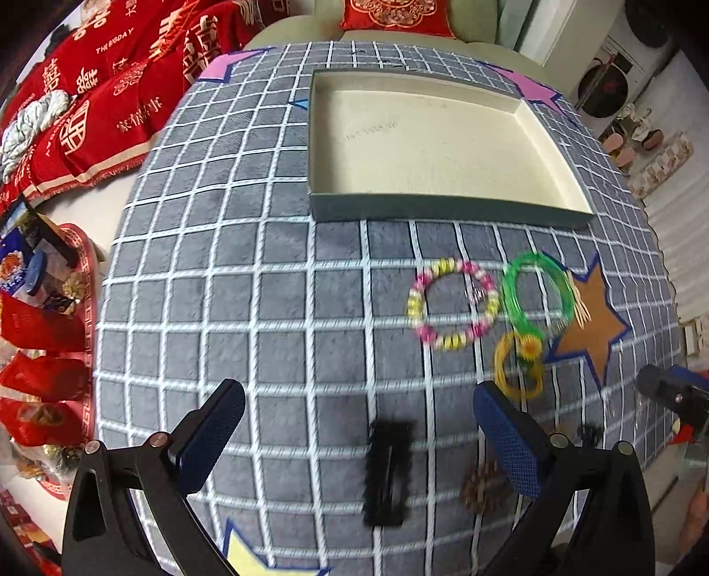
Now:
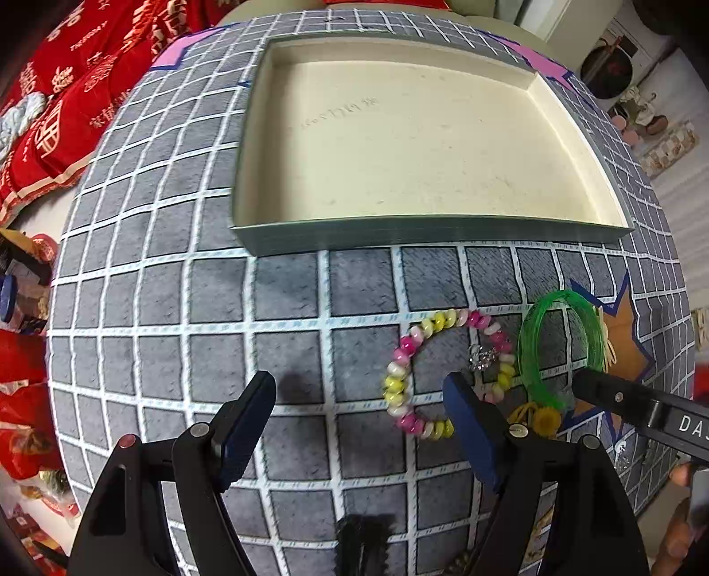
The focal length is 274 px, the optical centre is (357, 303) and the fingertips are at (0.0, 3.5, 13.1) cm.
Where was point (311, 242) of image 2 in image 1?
[357, 213]
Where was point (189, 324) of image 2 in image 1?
[262, 264]
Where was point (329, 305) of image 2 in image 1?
[368, 253]
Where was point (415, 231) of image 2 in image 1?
[426, 210]
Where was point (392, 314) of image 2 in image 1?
[411, 259]
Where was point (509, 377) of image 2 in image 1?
[496, 308]
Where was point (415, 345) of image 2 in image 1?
[427, 281]
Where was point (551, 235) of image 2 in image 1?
[525, 218]
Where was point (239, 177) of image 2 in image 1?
[310, 164]
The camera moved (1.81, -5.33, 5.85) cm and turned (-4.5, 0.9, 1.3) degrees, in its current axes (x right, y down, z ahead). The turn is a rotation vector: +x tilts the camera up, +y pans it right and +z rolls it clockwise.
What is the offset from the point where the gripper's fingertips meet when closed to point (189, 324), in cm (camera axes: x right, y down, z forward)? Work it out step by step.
In image 1: (262, 264)
Lens distortion: too large to triangulate
Depth ≈ 13.0 cm
Right of the camera ≈ -9.2 cm
Down from the camera ≈ 1.2 cm
From the fingertips = (right, down, depth) − fingertips = (-9.2, 1.2, 13.0) − (0.0, 3.5, 13.1) = (-9.2, -2.3, -0.1) cm
Between the fingers? no
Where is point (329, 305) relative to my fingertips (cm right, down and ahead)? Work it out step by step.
In image 1: (368, 253)
Lens distortion: small
Without the rotation = (368, 253) rotated by (4.5, -0.9, -1.3) degrees = (362, 230)
Disparity in y = 230 − 305 = -75 px
Pixels from centre = 230 − 303 = -73 px
Depth = (focal length × move down − pixels from centre × move ahead) ÷ disparity = (274 × (-5.33) − (-73) × 5.85) ÷ (-75) = (-1460.42 − (-427.05)) ÷ (-75) = -1033.37 ÷ (-75) = 13.8 cm
Right of the camera = (x − centre x) × depth ÷ focal length = (329 − 357) × 13.8 ÷ 274 = -1.4 cm
Down from the camera = (y − centre y) × depth ÷ focal length = (305 − 303) × 13.8 ÷ 274 = 0.1 cm
From the fingertips = (right, down, depth) − fingertips = (-1.4, 0.1, 13.8) − (0.0, 3.5, 13.1) = (-1.4, -3.4, 0.7) cm
Between the fingers? no
